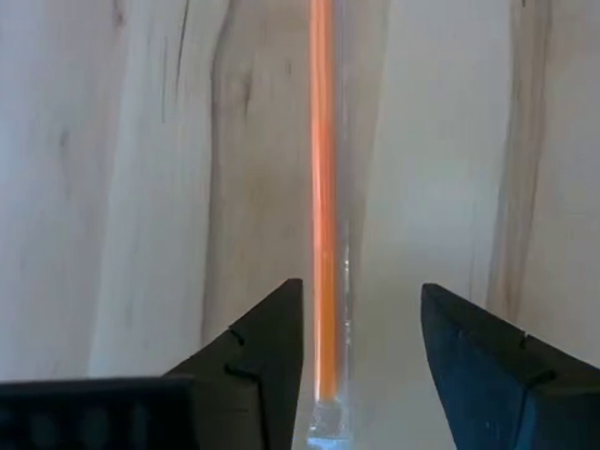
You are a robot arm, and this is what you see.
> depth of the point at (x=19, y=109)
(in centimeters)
14.4 centimeters, roughly.
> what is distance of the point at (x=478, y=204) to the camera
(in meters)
Approximately 0.129 meters.
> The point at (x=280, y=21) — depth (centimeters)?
13.6 centimeters from the camera.
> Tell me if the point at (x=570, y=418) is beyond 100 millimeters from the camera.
no
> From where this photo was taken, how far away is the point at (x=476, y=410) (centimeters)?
Roughly 7.3 centimeters from the viewpoint.
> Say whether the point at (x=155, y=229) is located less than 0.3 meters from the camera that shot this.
yes
